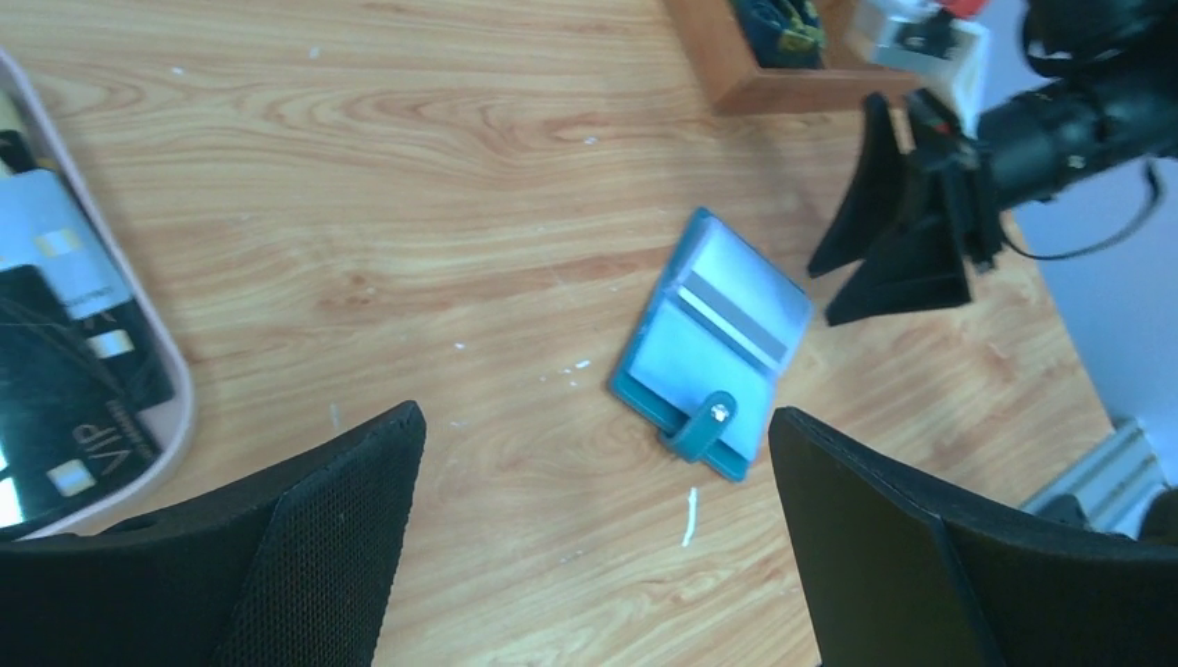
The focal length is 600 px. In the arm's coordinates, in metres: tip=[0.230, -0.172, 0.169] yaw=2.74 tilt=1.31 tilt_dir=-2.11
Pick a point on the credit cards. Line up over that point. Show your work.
Credit cards: at (63, 348)
Spot straight below the gripper: (440, 494)
Gap right in the image ≈ -0.147 m
Gap up in the image ≈ 0.035 m
Image right, in the arm's axes = (cos(yaw), sin(yaw)) = (cos(2.74), sin(2.74)) = (-0.920, 0.391)
Image up, in the arm's axes = (-sin(yaw), cos(yaw)) = (-0.391, -0.920)
Move = gap right × image right + gap up × image up = -0.147 × (-0.920, 0.391) + 0.035 × (-0.391, -0.920) = (0.122, -0.090) m
New position = tip + move = (0.230, -0.172) + (0.122, -0.090) = (0.352, -0.262) m
Distance to move = √(0.122² + (-0.090)²) = 0.152 m
Already lined up (within 0.02 m)? 0.152 ≥ 0.02, so no
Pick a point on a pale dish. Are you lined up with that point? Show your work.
Pale dish: at (181, 399)
Spot straight below the gripper: (440, 494)
Gap right in the image ≈ -0.109 m
Gap up in the image ≈ 0.024 m
Image right, in the arm's axes = (cos(yaw), sin(yaw)) = (cos(2.74), sin(2.74)) = (-0.920, 0.391)
Image up, in the arm's axes = (-sin(yaw), cos(yaw)) = (-0.391, -0.920)
Move = gap right × image right + gap up × image up = -0.109 × (-0.920, 0.391) + 0.024 × (-0.391, -0.920) = (0.091, -0.065) m
New position = tip + move = (0.230, -0.172) + (0.091, -0.065) = (0.321, -0.237) m
Distance to move = √(0.091² + (-0.065)²) = 0.112 m
Lined up (within 0.02 m)? 0.112 ≥ 0.02, so no
